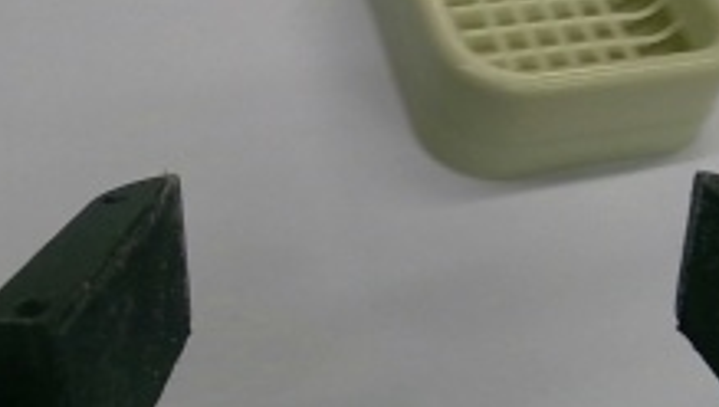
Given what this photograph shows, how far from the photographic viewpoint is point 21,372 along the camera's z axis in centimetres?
6.7

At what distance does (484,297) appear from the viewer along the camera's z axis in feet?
0.630

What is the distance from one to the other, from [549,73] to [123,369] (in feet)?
0.466

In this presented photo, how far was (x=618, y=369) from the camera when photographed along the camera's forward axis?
18.4cm

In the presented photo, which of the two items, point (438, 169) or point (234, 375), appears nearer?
point (234, 375)

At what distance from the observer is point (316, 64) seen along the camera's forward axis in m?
0.227

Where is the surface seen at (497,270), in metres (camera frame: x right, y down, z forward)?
(0.038, 0.018, 0.196)

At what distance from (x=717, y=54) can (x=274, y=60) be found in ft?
0.427

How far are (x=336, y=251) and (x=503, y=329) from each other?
0.049 metres

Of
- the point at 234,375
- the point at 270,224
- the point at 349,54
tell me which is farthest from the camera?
the point at 349,54

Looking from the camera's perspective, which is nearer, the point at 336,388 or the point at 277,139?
the point at 336,388

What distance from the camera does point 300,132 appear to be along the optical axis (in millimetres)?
214

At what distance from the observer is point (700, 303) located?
0.313 ft

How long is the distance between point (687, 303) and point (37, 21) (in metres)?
0.210

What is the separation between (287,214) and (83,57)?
3.35 inches

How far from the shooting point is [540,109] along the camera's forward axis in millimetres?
190

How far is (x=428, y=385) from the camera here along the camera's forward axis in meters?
0.179

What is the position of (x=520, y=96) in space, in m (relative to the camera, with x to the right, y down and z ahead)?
(0.042, -0.028, 0.186)

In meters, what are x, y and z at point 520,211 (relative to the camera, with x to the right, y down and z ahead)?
(0.046, 0.002, 0.205)

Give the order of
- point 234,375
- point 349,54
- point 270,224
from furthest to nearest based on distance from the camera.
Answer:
point 349,54
point 270,224
point 234,375

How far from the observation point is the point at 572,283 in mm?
195

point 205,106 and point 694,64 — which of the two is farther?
point 205,106

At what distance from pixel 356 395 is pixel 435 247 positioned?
0.046 metres
